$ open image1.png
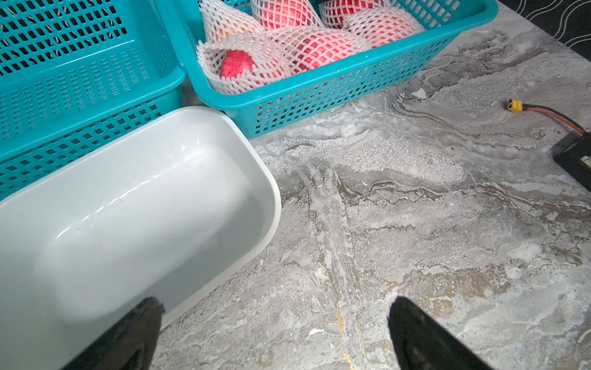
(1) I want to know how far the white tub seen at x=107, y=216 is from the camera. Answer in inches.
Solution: 9.7 inches.
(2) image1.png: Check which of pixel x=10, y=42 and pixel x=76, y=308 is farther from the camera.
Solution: Pixel x=10, y=42.
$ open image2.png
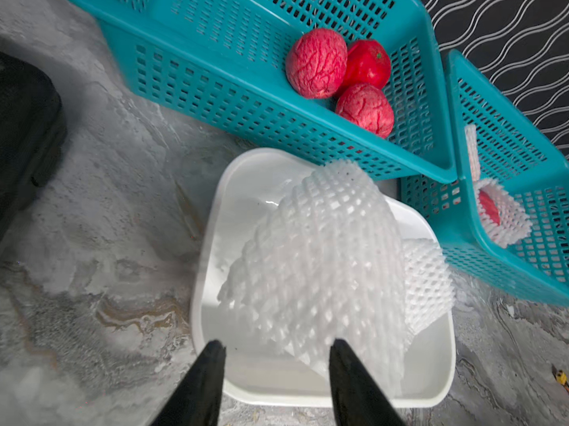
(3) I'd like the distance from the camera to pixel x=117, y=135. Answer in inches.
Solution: 8.6 inches.
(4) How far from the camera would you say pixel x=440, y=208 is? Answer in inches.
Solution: 11.5 inches.
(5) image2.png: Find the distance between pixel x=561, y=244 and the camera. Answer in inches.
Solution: 17.5 inches.
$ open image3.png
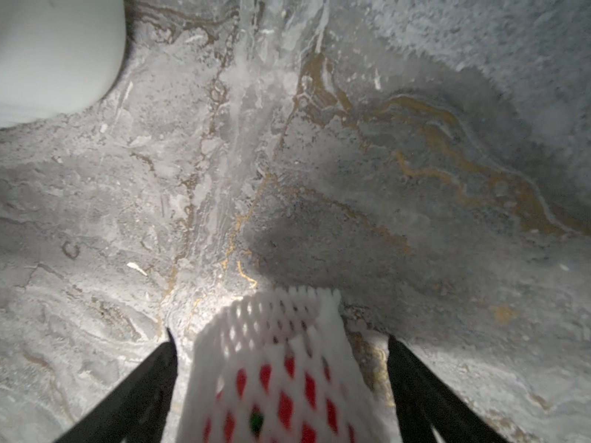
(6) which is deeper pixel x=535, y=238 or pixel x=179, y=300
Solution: Pixel x=179, y=300.
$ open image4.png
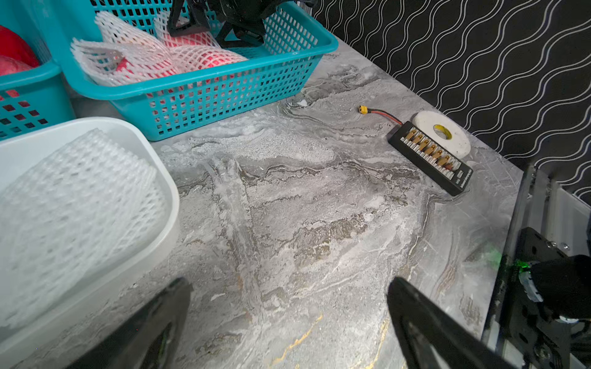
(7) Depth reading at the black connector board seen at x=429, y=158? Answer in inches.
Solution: 14.7 inches.
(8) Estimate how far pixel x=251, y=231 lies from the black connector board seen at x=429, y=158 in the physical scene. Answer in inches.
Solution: 13.2 inches.
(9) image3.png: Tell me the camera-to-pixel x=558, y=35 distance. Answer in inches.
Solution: 3.7 inches.
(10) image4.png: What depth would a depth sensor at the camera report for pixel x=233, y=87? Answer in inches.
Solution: 11.1 inches.
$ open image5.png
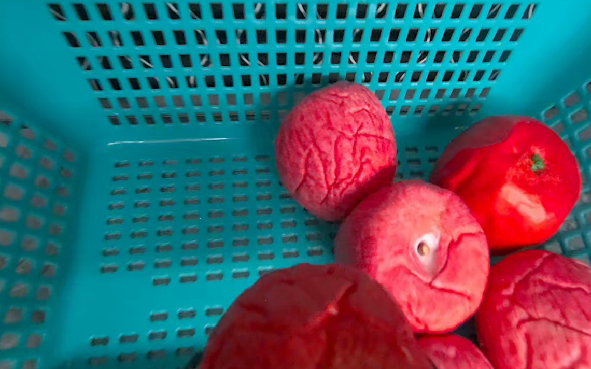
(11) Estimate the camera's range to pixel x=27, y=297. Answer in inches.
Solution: 7.1 inches.
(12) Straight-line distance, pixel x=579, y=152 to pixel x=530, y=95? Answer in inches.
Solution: 1.8 inches.
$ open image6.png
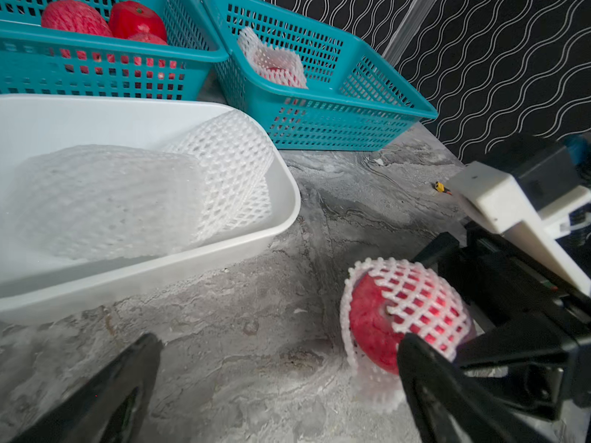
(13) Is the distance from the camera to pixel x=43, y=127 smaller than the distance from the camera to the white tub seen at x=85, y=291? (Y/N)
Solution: N.
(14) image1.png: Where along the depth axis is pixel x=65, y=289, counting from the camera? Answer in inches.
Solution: 8.6 inches.
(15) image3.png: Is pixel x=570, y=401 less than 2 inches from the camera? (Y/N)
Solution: N.
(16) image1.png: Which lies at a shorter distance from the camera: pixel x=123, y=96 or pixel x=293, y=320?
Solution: Pixel x=123, y=96.
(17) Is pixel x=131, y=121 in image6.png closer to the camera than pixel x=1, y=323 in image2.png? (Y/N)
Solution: N.
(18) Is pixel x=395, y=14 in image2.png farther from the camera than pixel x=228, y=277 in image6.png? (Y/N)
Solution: Y.
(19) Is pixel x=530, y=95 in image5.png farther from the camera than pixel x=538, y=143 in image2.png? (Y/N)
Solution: N.
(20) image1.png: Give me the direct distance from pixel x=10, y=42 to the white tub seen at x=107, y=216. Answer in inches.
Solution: 10.5 inches.
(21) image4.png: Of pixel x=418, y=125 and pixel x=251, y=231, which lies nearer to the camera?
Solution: Pixel x=251, y=231.
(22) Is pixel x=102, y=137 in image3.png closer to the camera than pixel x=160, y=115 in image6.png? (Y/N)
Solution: Y.
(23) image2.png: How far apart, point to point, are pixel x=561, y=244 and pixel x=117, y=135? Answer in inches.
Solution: 25.3 inches.
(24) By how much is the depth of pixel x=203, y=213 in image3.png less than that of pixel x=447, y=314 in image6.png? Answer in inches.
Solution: 1.2 inches.
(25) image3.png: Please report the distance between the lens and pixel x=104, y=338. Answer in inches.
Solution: 6.2 inches.
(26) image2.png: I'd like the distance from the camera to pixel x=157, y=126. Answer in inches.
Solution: 9.4 inches.
